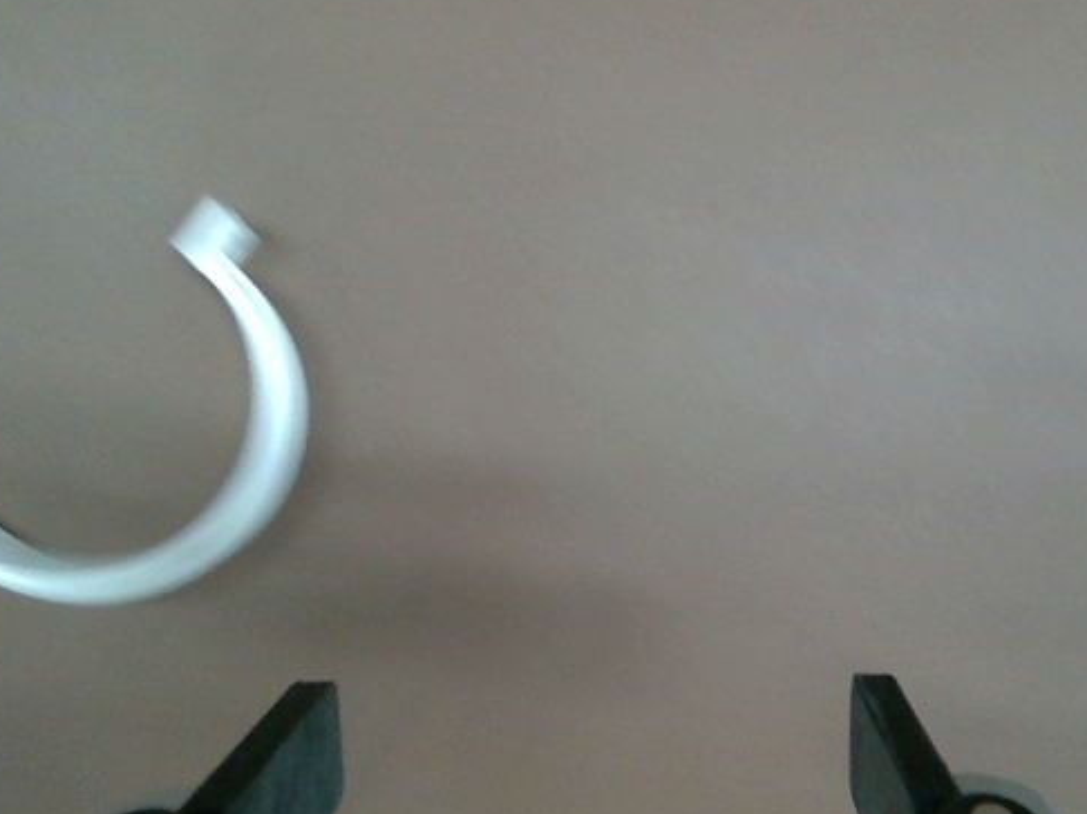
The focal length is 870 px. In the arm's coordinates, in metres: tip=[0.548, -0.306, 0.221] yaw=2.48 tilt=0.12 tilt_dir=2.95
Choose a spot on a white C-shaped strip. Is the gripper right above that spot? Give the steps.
White C-shaped strip: pixel (215, 242)
Going straight down, the gripper lands at: (576, 489)
Error right in the picture ≈ -0.152 m
Error up in the picture ≈ 0.114 m
Picture right, in the arm's axes = (cos(yaw), sin(yaw)) = (cos(2.48), sin(2.48)) = (-0.789, 0.614)
Picture up, in the arm's axes = (-sin(yaw), cos(yaw)) = (-0.614, -0.789)
Move = error right · picture right + error up · picture up = -0.152 · (-0.789, 0.614) + 0.114 · (-0.614, -0.789) = (0.050, -0.183) m
Goal = tip + move = (0.548, -0.306) + (0.050, -0.183) = (0.598, -0.489) m
Distance to move = √(0.050² + (-0.183)²) = 0.190 m
Lined up (within 0.02 m)? 0.190 ≥ 0.02, so no
